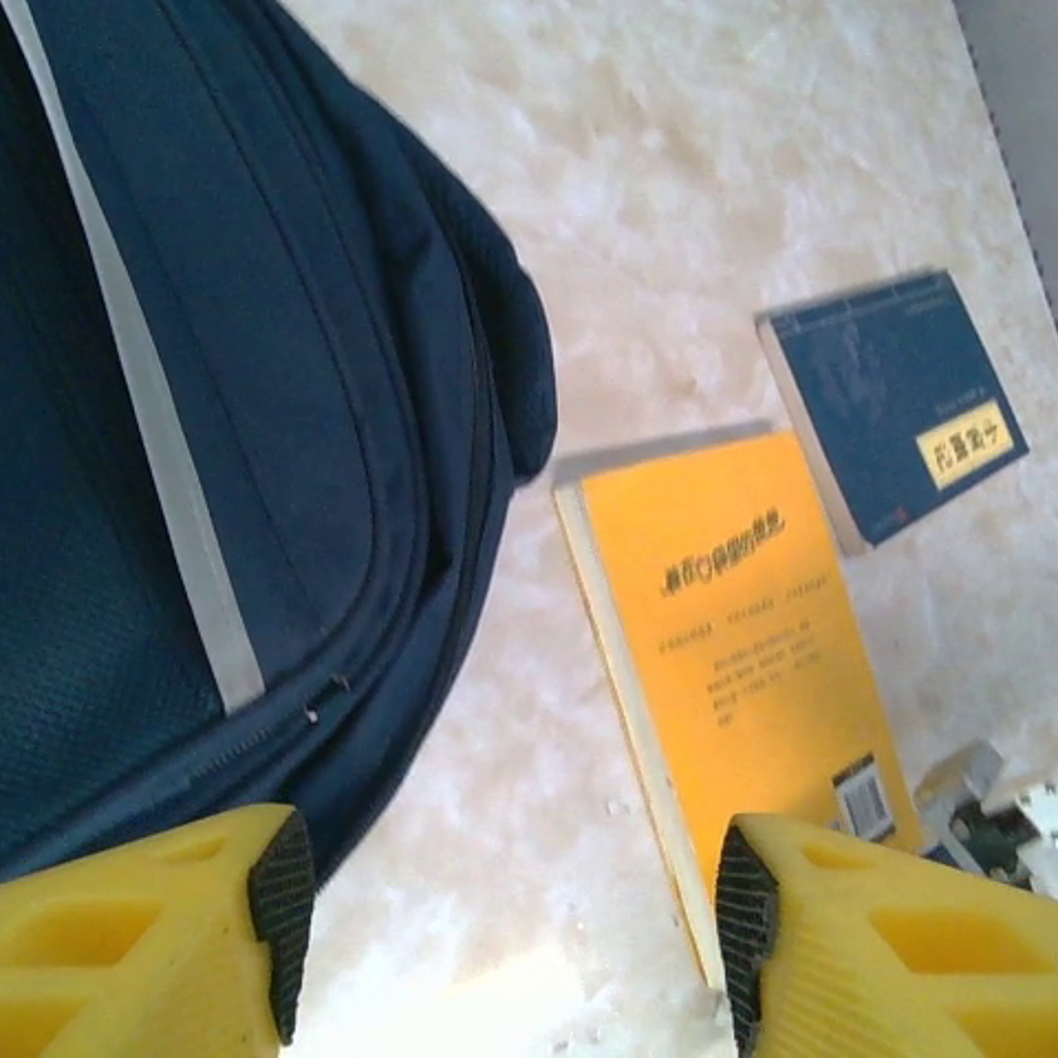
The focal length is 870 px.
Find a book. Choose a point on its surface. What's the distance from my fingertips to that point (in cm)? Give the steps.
Where the fingertips would meet: pixel (515, 852), depth ~ 9.4 cm
Book: pixel (882, 369), depth ~ 47.8 cm
Ahead = object depth - fingertip depth = 47.8 - 9.4 = 38.4 cm
Right of the fingertips ~ 20.7 cm
Down from the fingertips ~ -12.7 cm
Straight-line distance = sqrt(ahead**2 + right**2 + down**2) = sqrt(38.4**2 + 20.7**2 + (-12.7)**2) = 45.4 cm
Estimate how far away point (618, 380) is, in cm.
38.5
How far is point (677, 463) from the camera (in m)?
0.372
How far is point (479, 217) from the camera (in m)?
0.283
